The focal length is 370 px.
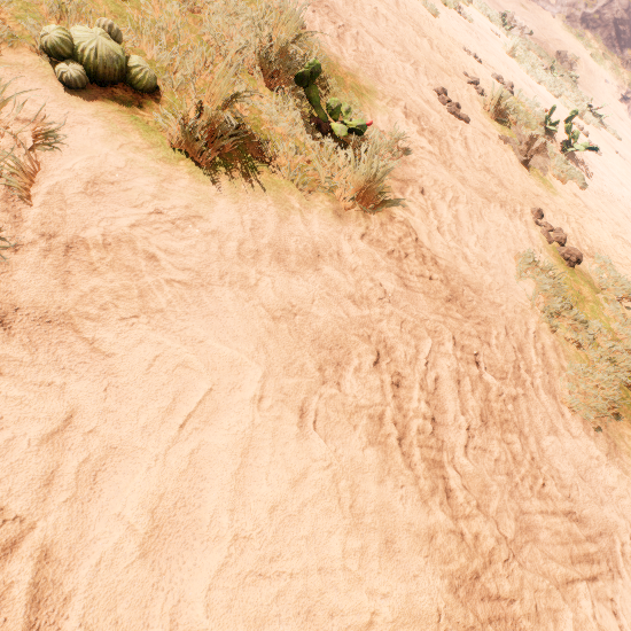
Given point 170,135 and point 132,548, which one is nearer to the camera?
point 132,548

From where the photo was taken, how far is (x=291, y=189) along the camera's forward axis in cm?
229

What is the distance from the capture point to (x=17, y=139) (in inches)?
59.1

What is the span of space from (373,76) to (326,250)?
311 centimetres

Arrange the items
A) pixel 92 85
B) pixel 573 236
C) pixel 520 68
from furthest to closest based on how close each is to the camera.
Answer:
pixel 520 68 → pixel 573 236 → pixel 92 85

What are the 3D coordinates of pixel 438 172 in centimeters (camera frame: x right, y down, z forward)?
(125, -146, 375)

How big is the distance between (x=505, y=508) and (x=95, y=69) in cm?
306

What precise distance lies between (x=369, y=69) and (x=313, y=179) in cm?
269

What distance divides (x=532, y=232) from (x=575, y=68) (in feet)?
76.9

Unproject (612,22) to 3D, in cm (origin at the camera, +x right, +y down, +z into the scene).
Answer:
(1923, -1909, 2407)

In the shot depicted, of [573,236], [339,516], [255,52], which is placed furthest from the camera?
[573,236]

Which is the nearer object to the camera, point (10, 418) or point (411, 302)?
point (10, 418)

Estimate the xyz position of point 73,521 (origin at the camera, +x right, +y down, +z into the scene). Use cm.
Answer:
(-69, 58, 103)

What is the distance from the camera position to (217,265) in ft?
5.71

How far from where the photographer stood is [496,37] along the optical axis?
39.5 ft

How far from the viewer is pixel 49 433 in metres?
1.09

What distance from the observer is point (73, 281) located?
136 centimetres

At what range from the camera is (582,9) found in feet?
76.7

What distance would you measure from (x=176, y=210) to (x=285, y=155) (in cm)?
85

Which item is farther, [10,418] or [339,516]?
[339,516]

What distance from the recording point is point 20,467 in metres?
1.02

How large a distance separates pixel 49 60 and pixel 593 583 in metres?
3.89

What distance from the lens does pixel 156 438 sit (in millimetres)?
1237
